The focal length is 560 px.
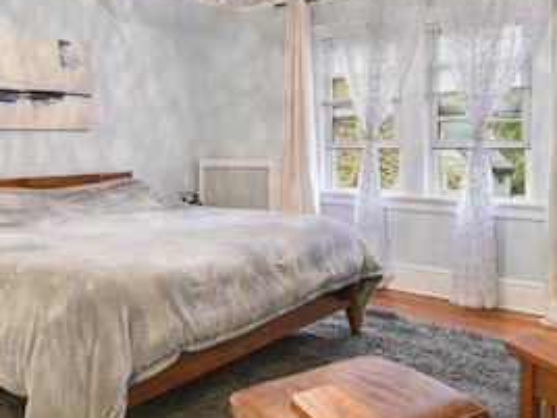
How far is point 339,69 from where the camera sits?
15.8ft

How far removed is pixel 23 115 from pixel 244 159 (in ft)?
6.69

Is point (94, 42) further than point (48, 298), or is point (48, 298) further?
point (94, 42)

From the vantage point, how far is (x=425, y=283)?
4.49 meters

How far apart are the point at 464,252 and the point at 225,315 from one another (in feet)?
7.62

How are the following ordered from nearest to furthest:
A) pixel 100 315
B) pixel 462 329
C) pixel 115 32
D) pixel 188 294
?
pixel 100 315 → pixel 188 294 → pixel 462 329 → pixel 115 32

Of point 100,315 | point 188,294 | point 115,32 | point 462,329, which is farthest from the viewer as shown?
point 115,32

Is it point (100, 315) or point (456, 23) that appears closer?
point (100, 315)

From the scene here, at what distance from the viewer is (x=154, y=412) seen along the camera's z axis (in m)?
2.43

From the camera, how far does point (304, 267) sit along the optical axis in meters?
2.92

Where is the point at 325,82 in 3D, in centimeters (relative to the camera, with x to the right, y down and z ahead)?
(39, -114, 491)

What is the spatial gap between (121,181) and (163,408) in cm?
210

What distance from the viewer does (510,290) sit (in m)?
4.17

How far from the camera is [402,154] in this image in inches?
179

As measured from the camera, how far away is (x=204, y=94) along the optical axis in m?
5.23

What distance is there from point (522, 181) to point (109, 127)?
3144 mm

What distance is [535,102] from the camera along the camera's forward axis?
13.2ft

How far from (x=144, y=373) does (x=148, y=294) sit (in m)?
0.28

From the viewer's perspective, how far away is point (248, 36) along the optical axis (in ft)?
17.0

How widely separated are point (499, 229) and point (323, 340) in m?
1.68

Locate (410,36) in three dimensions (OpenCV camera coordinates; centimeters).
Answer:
(99, -134, 431)

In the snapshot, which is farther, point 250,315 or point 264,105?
point 264,105

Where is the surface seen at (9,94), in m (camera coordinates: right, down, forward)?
(-1.90, -0.80, 3.66)
